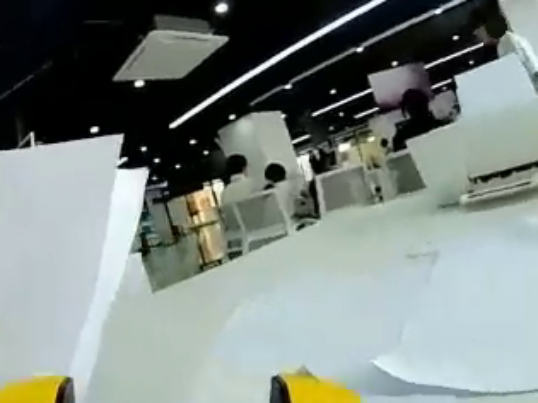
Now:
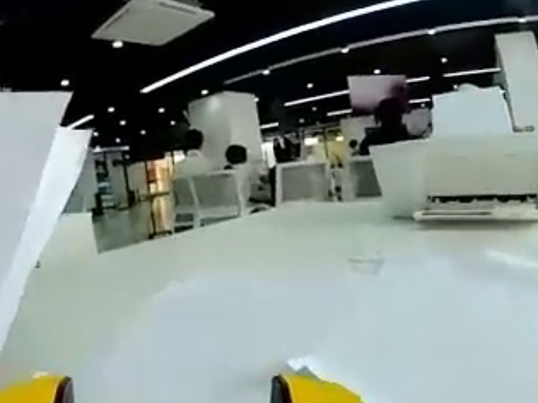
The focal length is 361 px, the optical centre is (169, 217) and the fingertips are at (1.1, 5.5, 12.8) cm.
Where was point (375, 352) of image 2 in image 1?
[448, 336]
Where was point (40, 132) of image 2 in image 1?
[99, 176]
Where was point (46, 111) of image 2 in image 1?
[102, 155]
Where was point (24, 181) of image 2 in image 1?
[90, 225]
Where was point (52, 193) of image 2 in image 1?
[120, 232]
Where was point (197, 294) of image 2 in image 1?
[268, 312]
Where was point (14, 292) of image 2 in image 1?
[95, 333]
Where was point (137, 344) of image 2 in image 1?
[220, 370]
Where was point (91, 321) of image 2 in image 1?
[168, 356]
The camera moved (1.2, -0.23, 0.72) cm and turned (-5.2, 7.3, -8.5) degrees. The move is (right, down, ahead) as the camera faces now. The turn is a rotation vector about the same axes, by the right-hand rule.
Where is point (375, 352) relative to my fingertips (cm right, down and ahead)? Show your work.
Match in image 1: (448, 336)
Lens distortion: too large to triangulate
Depth by eye ≈ 18.7 cm
Right of the camera ≈ 12.8 cm
Down from the camera ≈ 8.4 cm
Offset = (right, down, depth) - fingertips = (12.8, 8.4, 18.7) - (1.1, 5.5, 12.8) = (11.7, 2.9, 5.9) cm
Between the fingers? no
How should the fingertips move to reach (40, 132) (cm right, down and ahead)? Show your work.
Match in image 1: (99, 176)
Lens distortion: too large to triangulate
Depth by eye ≈ 23.0 cm
Right of the camera ≈ -8.8 cm
Down from the camera ≈ -5.8 cm
Offset = (right, down, depth) - fingertips = (-8.8, -5.8, 23.0) - (1.1, 5.5, 12.8) = (-9.9, -11.3, 10.2) cm
Between the fingers? no
